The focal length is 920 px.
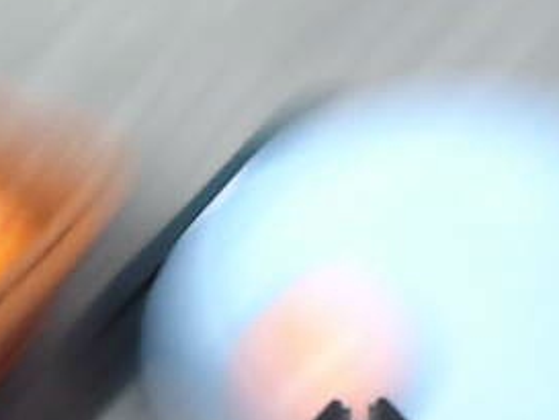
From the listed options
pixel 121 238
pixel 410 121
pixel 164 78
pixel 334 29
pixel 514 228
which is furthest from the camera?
pixel 334 29

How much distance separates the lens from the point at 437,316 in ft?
1.19

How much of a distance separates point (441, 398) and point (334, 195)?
11.0 centimetres

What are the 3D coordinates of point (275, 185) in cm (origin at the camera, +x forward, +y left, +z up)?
(40.0, 0.2, 1.1)

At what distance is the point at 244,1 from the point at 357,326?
11.19 inches

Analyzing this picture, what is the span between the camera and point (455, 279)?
1.236 feet

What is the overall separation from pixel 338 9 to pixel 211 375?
11.61 inches

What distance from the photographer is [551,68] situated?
50.8cm

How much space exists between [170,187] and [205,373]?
126 mm

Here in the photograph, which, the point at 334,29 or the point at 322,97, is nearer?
the point at 322,97

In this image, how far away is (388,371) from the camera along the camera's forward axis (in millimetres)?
345

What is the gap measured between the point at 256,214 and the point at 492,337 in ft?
0.36

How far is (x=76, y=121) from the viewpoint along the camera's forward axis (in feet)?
1.61

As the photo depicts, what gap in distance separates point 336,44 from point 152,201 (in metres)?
0.17

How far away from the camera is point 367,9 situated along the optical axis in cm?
56.5

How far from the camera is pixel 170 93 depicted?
50.6 cm

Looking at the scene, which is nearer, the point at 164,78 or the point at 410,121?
the point at 410,121

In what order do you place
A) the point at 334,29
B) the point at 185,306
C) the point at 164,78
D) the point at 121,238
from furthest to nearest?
the point at 334,29 → the point at 164,78 → the point at 121,238 → the point at 185,306

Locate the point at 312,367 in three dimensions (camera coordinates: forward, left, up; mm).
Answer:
(302, -11, -51)

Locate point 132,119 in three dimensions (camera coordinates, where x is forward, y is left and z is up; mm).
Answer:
(489, 76, 47)

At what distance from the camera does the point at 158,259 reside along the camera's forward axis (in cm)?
39.7

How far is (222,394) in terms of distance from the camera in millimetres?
338

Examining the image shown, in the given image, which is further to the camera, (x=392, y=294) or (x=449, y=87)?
(x=449, y=87)
